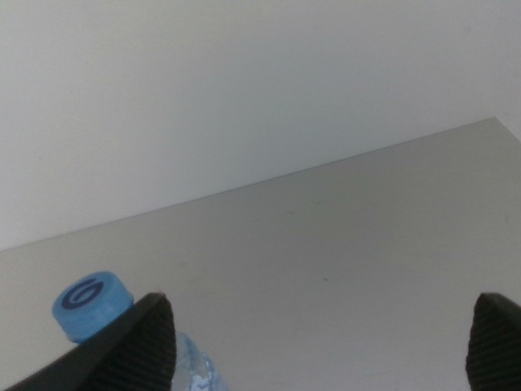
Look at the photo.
1. how far away is the blue cap at [96, 299] from the camera in this shot
21.6 cm.
2. sideways move needed to align with the blue cap at [96, 299]?
Left: 9.5 cm.
